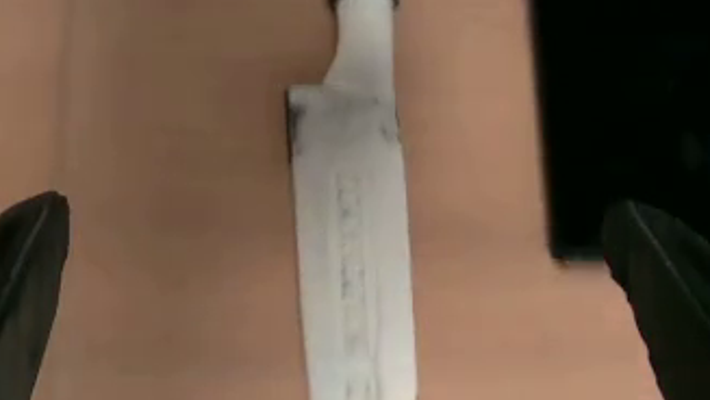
1. Camera-to-knife at 355,235 range in cm? Leave out the unit.
26.9
2. How far is it from the knife at 355,235 over to the spot at 344,246 in cm? Leave out the unit.
0.6
3. Please report the distance between the lens and the spot at 229,279. In cm, please. Leave out the unit.
27.2
4. Depth estimate for the spot at 378,18, please. In cm, please. Leave out the unit.
29.3
5. Work out how far the spot at 170,353 is from the camera's viewpoint. In cm, please. Leave out the unit.
26.1
6. For this image, determine the depth of the spot at 344,246. In cm, please. Leave out the unit.
26.8
